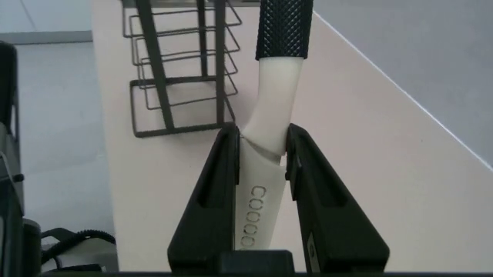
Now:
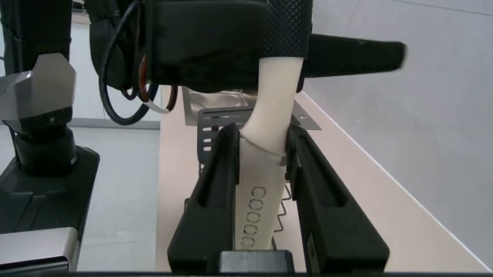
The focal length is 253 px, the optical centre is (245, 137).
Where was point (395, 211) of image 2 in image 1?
[354, 74]
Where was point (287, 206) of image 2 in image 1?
[244, 79]
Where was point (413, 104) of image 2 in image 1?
out of view
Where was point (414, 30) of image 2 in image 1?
out of view
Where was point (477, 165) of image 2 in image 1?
[438, 16]
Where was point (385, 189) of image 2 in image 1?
[346, 55]
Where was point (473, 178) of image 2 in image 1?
[432, 33]
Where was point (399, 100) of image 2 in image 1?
out of view
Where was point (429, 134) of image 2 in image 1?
out of view
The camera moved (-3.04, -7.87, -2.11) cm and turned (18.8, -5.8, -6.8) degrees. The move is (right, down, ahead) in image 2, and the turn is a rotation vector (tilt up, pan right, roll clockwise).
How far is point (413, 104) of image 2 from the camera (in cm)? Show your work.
Match in image 1: out of view, so can't triangulate
Estimated depth ≈ 62.5 cm
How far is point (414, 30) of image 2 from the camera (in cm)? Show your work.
Match in image 1: out of view, so can't triangulate
Estimated depth ≈ 62.1 cm
